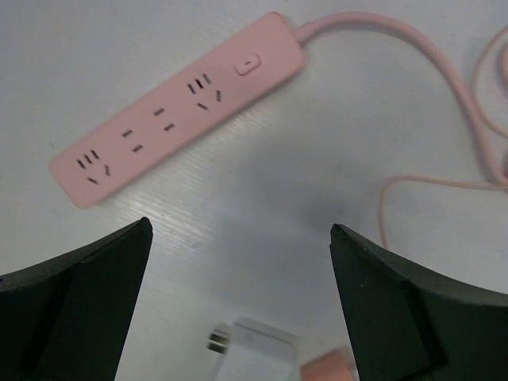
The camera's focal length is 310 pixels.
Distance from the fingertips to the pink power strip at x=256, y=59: 13.2 centimeters.
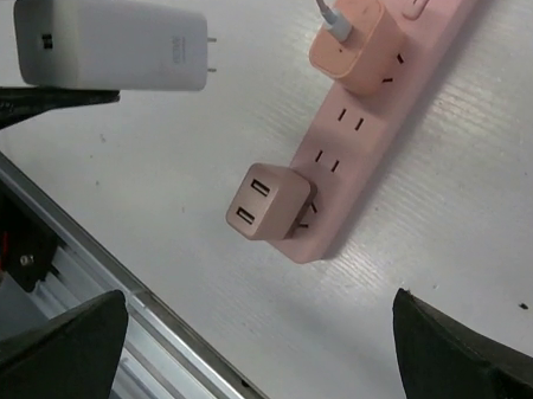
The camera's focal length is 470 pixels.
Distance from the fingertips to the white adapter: 10.6 centimeters.
